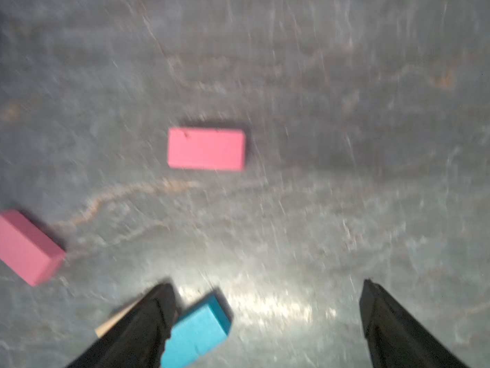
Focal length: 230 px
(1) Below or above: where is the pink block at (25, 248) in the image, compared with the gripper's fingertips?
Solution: above
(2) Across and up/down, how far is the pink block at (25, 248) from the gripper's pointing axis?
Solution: 7.9 inches left, then 2.2 inches down
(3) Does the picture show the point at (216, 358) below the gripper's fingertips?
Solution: yes
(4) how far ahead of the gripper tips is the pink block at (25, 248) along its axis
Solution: approximately 3.2 inches
